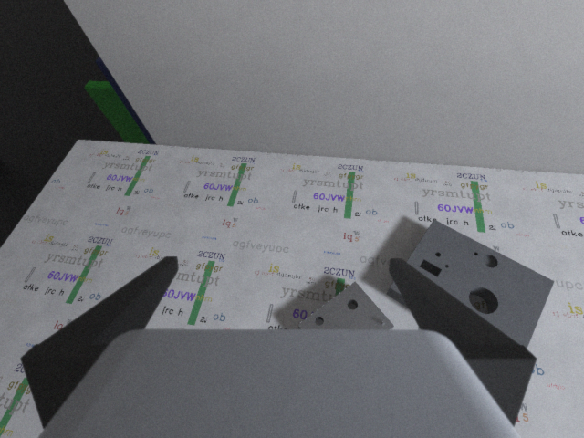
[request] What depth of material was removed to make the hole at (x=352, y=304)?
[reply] about 22 millimetres
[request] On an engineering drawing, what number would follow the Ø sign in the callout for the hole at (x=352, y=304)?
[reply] about 16 millimetres
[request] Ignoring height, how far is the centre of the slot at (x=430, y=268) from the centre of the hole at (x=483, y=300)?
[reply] about 86 millimetres
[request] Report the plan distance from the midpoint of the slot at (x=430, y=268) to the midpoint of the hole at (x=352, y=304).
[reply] about 143 millimetres
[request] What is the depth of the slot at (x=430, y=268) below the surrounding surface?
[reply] about 27 millimetres
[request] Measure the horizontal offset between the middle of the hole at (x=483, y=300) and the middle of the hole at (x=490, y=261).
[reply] about 70 millimetres
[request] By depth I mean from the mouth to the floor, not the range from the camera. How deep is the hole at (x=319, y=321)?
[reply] about 18 millimetres
